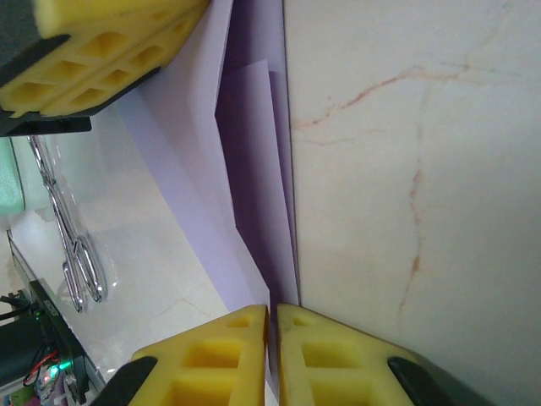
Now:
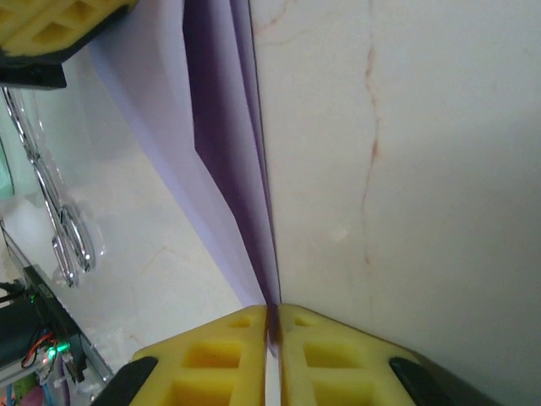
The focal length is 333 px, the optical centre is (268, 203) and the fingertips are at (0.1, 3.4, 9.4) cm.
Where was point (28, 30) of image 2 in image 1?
[67, 97]
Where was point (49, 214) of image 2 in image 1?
[61, 238]
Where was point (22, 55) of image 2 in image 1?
[58, 115]
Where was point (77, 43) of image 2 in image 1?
[108, 100]
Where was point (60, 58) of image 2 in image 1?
[89, 113]
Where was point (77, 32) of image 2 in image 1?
[110, 92]
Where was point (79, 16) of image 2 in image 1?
[113, 81]
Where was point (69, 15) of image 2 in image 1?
[105, 81]
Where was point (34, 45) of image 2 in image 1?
[70, 107]
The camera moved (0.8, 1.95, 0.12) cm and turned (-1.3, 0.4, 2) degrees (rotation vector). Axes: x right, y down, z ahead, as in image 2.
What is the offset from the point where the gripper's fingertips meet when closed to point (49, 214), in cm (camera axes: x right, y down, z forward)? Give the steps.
Match in image 1: (61, 238)
Lens distortion: small
Corrected for the turn = (61, 238) rotated by (1.3, -0.4, -2) degrees = (59, 238)
Parallax in y = 238 - 214 = 24 px
Pixels from centre = 238 - 203 = 35 px
Depth = (focal length · move down - pixels from centre · move ahead) / parallax = (333 · 1.95 - 35 · 0.12) / 24 = (649.35 - 4.2) / 24 = 645.15 / 24 = 26.9 cm
Right of the camera ≈ -17.9 cm
Down from the camera ≈ 0.9 cm
From the fingertips = (right, down, depth) - fingertips = (-17.9, 0.9, 26.9) - (0.1, 3.4, 9.4) = (-18.0, -2.5, 17.5) cm
Would closing now pinch that exact spot? no
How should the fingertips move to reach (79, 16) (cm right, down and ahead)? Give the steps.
Match in image 1: (113, 81)
Lens distortion: small
Corrected for the turn = (113, 81) rotated by (1.3, -0.4, -2) degrees = (104, 78)
Parallax in y = 78 - 16 = 62 px
Pixels from centre = 78 - 203 = -125 px
Depth = (focal length · move down - pixels from centre · move ahead) / parallax = (333 · 1.95 - (-125) · 0.12) / 62 = (649.35 - (-15)) / 62 = 664.35 / 62 = 10.7 cm
Right of the camera ≈ -6.2 cm
Down from the camera ≈ -6.1 cm
From the fingertips = (right, down, depth) - fingertips = (-6.2, -6.1, 10.7) - (0.1, 3.4, 9.4) = (-6.3, -9.5, 1.3) cm
Would closing now pinch that exact spot? no
